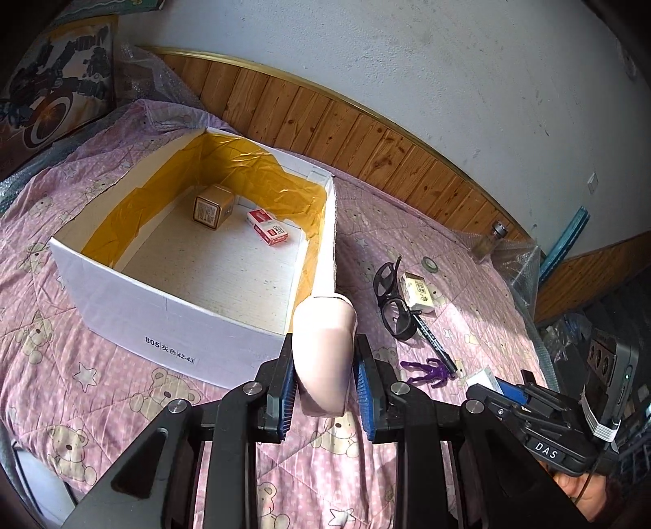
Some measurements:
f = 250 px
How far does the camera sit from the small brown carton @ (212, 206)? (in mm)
Estimated at 317 mm.
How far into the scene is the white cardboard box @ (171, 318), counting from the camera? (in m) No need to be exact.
Somewhere near 0.14 m.
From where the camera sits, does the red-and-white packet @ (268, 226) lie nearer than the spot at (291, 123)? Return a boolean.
True
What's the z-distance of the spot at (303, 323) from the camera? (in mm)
The depth is 91 mm.
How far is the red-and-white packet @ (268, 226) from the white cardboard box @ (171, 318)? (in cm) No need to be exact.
~27 cm
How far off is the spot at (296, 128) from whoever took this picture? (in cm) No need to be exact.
62 cm or so.
